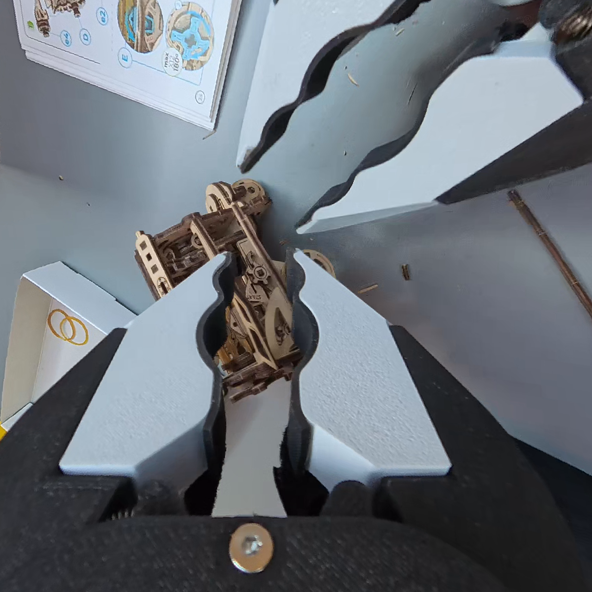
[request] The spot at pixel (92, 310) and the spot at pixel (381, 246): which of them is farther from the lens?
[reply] The spot at pixel (92, 310)
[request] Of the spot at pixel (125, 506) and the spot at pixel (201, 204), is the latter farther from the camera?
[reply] Yes
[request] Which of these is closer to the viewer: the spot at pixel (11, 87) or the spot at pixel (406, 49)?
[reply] The spot at pixel (406, 49)
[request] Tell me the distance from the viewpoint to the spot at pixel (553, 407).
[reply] Around 214 millimeters
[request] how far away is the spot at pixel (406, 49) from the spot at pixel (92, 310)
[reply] Around 246 millimeters
